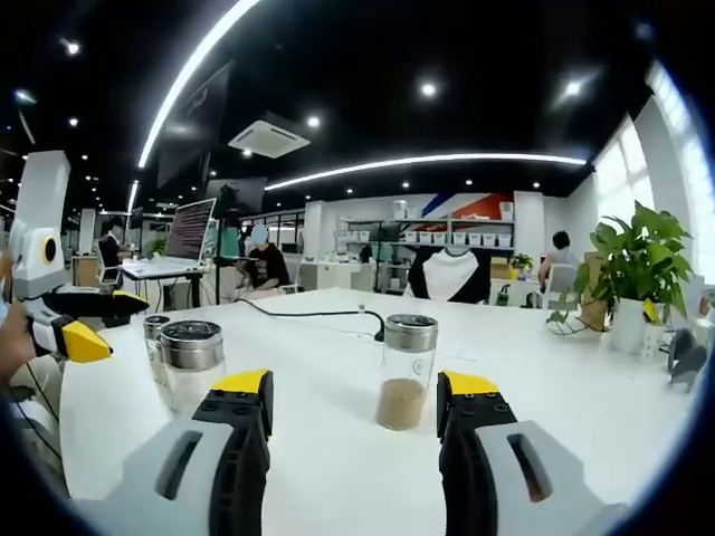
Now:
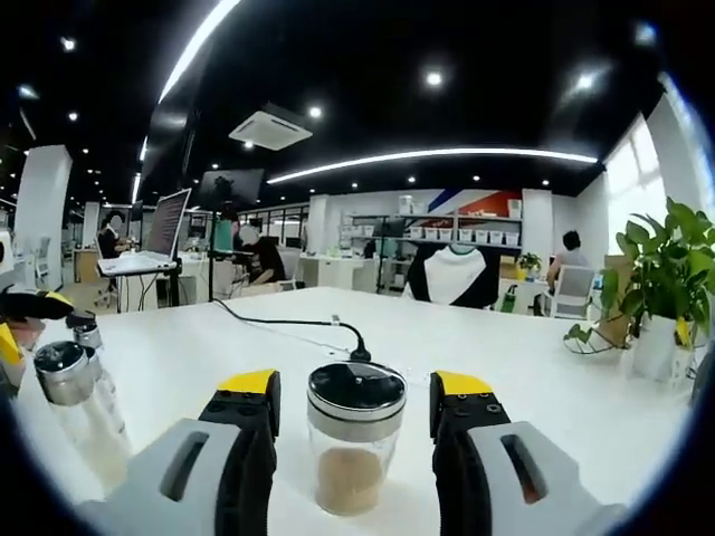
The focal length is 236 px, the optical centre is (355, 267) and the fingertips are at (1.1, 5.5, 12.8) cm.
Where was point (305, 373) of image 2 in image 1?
[337, 355]
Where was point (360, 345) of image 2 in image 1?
[382, 327]
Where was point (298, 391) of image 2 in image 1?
[331, 372]
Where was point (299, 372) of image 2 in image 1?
[332, 355]
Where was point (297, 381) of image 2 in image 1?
[329, 363]
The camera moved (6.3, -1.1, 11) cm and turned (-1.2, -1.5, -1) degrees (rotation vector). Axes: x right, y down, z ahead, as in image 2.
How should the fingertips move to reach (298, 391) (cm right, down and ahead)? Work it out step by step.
In image 1: (331, 372)
Lens distortion: too large to triangulate
Estimated depth ≈ 27.9 cm
Right of the camera ≈ -7.6 cm
Down from the camera ≈ 16.6 cm
From the fingertips = (right, down, depth) − fingertips = (-7.6, 16.6, 27.9) − (1.1, 5.5, 12.8) = (-8.7, 11.1, 15.1) cm
Between the fingers? no
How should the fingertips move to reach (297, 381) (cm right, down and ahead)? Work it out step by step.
In image 1: (329, 363)
Lens distortion: too large to triangulate
Estimated depth ≈ 30.5 cm
Right of the camera ≈ -8.3 cm
Down from the camera ≈ 16.4 cm
From the fingertips = (right, down, depth) − fingertips = (-8.3, 16.4, 30.5) − (1.1, 5.5, 12.8) = (-9.4, 10.9, 17.7) cm
Between the fingers? no
